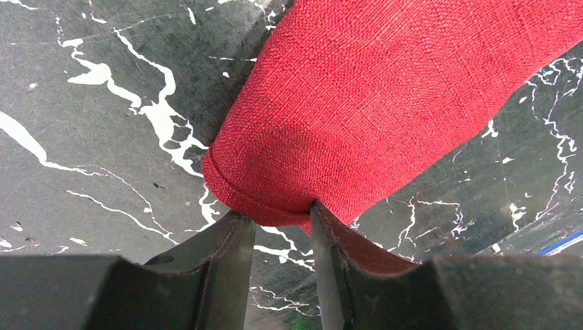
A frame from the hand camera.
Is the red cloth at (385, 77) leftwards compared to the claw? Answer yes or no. No.
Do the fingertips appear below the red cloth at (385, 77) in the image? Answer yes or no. Yes.
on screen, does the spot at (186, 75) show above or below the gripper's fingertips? Above.
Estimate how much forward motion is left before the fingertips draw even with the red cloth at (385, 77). Roughly 0.009 meters.
